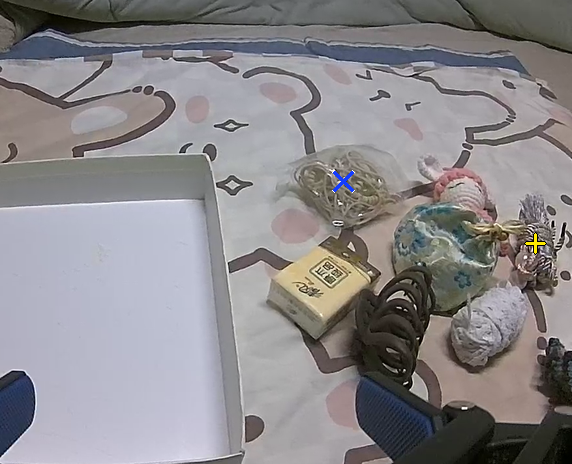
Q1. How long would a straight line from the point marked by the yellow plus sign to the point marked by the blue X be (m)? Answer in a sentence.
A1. I get 0.200 meters.

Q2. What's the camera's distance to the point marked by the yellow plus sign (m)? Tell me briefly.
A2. 0.432 meters or so.

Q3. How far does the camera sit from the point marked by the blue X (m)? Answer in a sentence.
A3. Its depth is about 0.442 meters.

